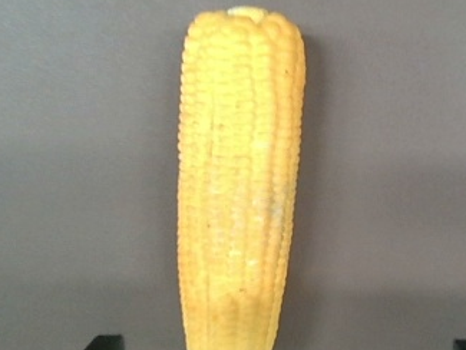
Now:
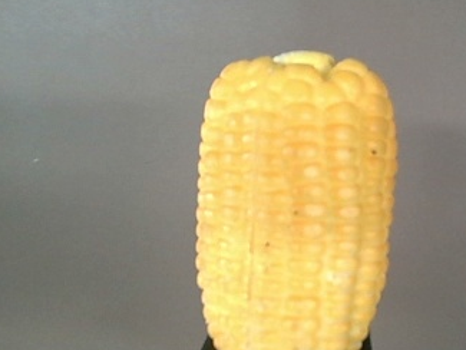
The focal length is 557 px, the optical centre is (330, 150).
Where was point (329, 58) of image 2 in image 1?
moved
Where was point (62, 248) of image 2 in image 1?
out of view
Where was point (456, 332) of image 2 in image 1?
out of view
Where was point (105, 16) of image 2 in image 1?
out of view
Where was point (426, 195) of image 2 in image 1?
[324, 145]
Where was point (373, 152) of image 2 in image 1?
moved
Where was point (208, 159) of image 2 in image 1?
moved
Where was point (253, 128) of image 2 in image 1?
moved
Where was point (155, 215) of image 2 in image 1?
out of view
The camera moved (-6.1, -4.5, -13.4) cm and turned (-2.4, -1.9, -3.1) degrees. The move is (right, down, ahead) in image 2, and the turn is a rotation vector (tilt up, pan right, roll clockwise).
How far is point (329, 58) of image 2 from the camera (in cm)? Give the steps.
In image 1: it moved, so can't triangulate
Depth: about 14.0 cm
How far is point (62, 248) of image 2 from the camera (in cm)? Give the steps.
In image 1: out of view, so can't triangulate
Depth: about 40.6 cm
